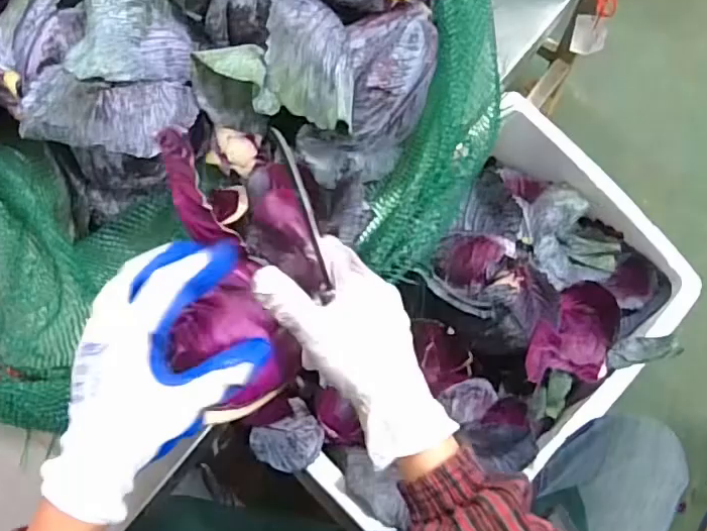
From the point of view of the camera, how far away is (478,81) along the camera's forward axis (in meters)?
0.534

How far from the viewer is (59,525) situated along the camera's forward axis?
30.3 centimetres

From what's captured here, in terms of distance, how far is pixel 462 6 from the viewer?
510mm

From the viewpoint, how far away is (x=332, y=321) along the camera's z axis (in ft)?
1.200

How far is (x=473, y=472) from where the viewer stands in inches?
13.89

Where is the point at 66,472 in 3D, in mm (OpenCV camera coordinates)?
(-161, 115, 309)

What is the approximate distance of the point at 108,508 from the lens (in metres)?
0.307

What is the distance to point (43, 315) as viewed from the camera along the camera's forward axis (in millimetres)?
479

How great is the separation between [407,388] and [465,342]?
1.269 ft

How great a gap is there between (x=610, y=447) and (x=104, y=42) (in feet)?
1.943

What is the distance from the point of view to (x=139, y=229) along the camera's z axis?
0.496 metres

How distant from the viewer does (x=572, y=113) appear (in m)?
1.668

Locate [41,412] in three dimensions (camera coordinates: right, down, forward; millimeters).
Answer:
(-235, 108, 416)

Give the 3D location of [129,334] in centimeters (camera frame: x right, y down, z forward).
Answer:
(-12.3, 3.7, 32.4)

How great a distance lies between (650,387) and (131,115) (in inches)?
54.10
